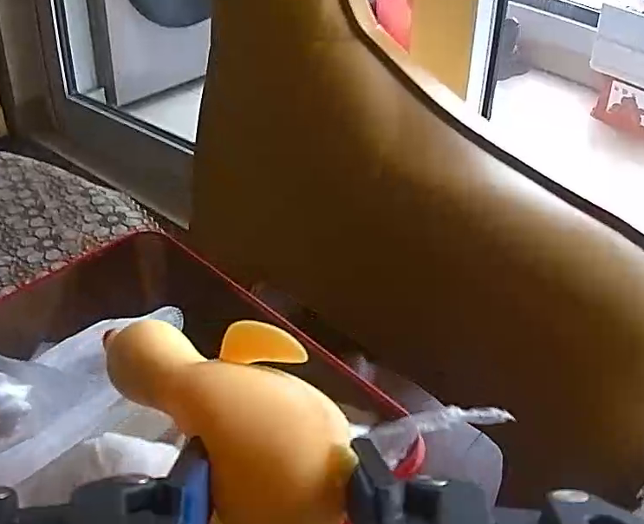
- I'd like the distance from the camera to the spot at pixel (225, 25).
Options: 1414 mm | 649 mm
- 649 mm
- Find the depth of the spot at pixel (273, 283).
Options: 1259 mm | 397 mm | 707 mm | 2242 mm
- 707 mm
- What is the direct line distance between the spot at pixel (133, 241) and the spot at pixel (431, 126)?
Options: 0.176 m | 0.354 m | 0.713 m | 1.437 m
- 0.354 m
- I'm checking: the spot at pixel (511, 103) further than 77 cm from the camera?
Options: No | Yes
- Yes
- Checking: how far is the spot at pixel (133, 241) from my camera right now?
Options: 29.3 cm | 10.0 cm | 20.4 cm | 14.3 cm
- 29.3 cm
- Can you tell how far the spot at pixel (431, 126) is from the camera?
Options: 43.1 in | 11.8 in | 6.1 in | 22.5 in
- 22.5 in
